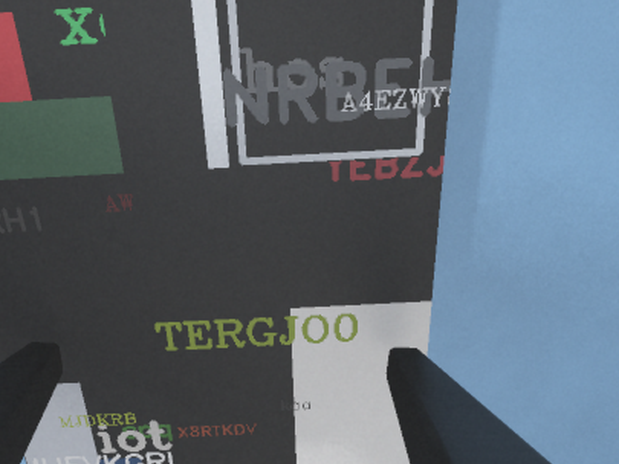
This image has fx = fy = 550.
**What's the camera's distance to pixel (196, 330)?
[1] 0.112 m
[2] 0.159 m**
2

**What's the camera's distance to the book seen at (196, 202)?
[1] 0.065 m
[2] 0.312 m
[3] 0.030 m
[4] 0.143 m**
4

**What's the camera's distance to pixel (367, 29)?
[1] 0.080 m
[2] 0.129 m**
2

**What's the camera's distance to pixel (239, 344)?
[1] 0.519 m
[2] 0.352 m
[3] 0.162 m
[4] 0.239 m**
3

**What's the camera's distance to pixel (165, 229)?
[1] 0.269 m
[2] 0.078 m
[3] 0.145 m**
3

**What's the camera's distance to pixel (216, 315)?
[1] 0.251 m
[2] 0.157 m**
2

